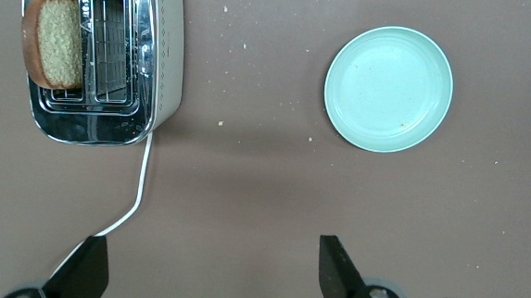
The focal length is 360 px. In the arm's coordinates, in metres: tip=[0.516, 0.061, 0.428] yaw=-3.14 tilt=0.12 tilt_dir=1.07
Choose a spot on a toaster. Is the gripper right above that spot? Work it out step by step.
Toaster: at (160, 19)
Where the gripper would land: (246, 94)
Error right in the image ~ -0.093 m
Error up in the image ~ 0.113 m
Image right, in the arm's axes = (cos(yaw), sin(yaw)) = (cos(-3.14), sin(-3.14)) = (-1.000, -0.002)
Image up, in the arm's axes = (-sin(yaw), cos(yaw)) = (0.002, -1.000)
Move = error right * image right + error up * image up = -0.093 * (-1.000, -0.002) + 0.113 * (0.002, -1.000) = (0.093, -0.113) m
Goal = tip + move = (0.516, 0.061) + (0.093, -0.113) = (0.609, -0.052) m
Length of the move = sqrt(0.093**2 + (-0.113)**2) = 0.146 m
Lined up (within 0.02 m)? 0.146 >= 0.02, so no
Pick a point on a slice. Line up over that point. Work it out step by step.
Slice: at (55, 41)
Where the gripper would land: (246, 94)
Error right in the image ~ -0.198 m
Error up in the image ~ 0.091 m
Image right, in the arm's axes = (cos(yaw), sin(yaw)) = (cos(-3.14), sin(-3.14)) = (-1.000, -0.002)
Image up, in the arm's axes = (-sin(yaw), cos(yaw)) = (0.002, -1.000)
Move = error right * image right + error up * image up = -0.198 * (-1.000, -0.002) + 0.091 * (0.002, -1.000) = (0.198, -0.091) m
Goal = tip + move = (0.516, 0.061) + (0.198, -0.091) = (0.714, -0.030) m
Length of the move = sqrt(0.198**2 + (-0.091)**2) = 0.218 m
Lined up already (within 0.02 m)? 0.218 >= 0.02, so no
